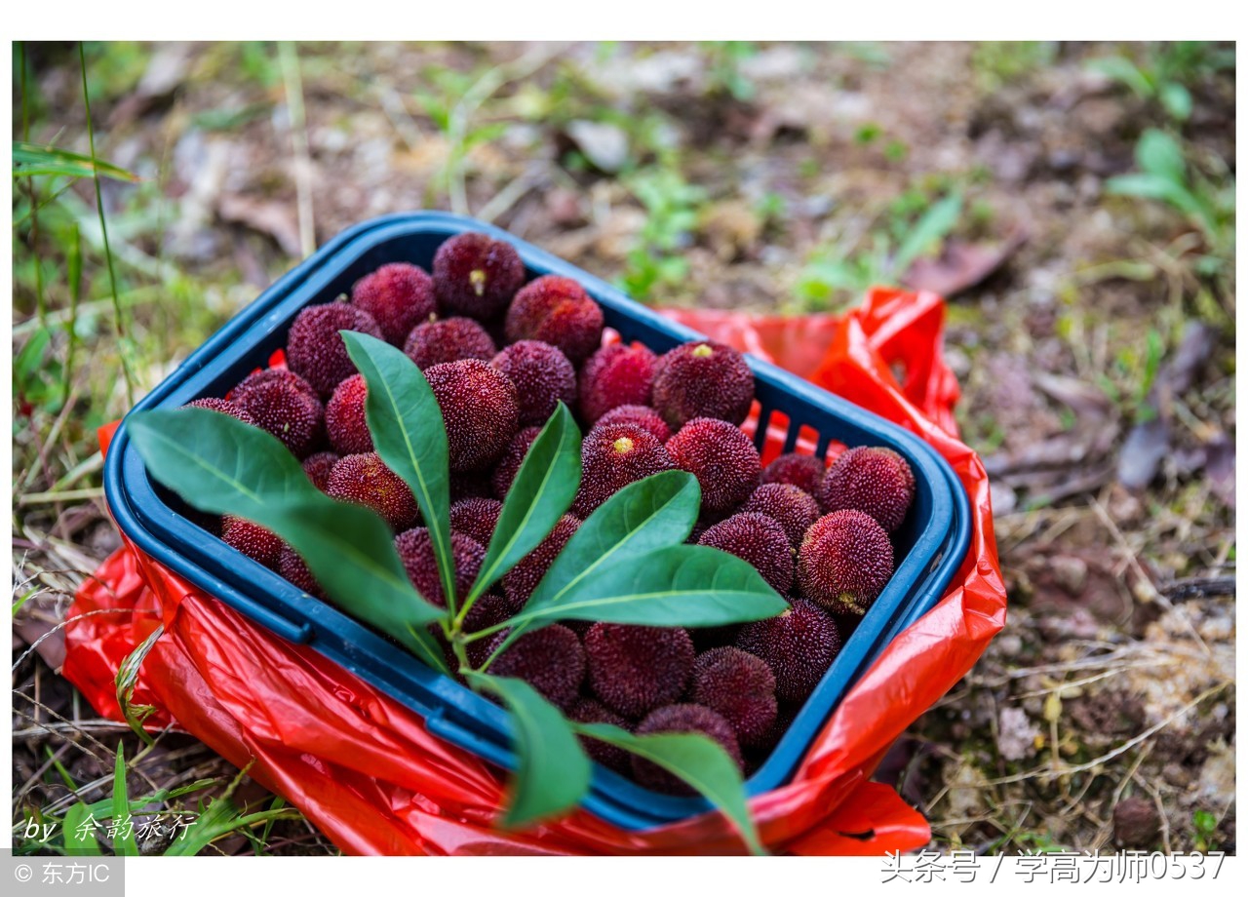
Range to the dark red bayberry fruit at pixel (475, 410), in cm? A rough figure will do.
41cm

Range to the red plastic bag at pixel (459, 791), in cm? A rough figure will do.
37cm

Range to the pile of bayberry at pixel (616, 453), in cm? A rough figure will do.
41cm

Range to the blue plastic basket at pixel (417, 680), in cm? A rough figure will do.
37cm

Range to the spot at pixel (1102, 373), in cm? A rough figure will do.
56cm

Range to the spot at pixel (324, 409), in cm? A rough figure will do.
43cm

